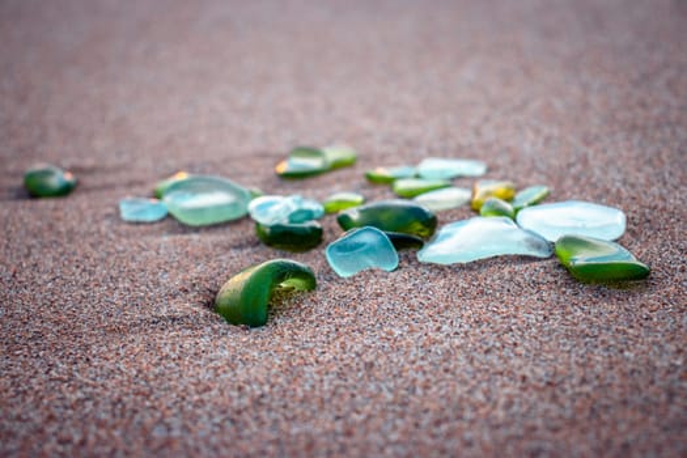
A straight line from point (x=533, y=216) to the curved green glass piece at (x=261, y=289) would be 80 millimetres long.
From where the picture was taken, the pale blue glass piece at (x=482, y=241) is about 261 millimetres away.
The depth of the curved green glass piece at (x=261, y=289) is 240 millimetres.
